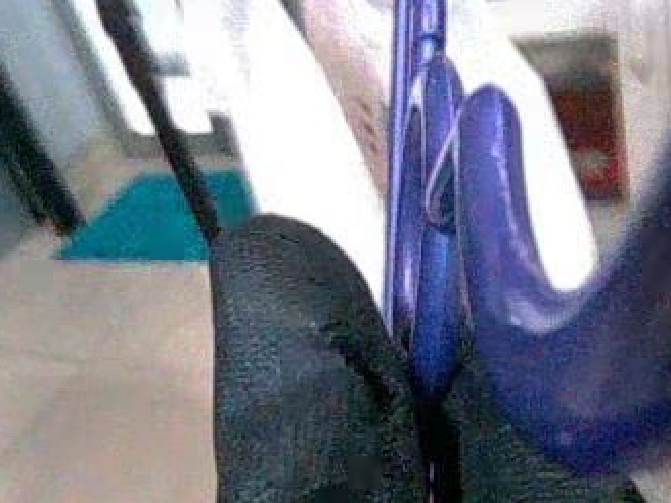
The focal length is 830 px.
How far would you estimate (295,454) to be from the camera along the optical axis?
2.52 inches

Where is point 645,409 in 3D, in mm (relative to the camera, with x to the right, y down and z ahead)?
(22, 12, 60)

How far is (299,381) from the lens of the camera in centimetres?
6.9

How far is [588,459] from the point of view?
6.3cm

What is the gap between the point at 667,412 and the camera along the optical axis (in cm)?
5.9

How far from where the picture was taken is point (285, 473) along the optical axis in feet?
0.207

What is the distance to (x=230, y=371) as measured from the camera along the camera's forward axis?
0.242 feet

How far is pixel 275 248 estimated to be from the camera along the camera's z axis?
0.272 feet

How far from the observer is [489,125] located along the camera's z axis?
76mm

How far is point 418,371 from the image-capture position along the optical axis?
84 mm
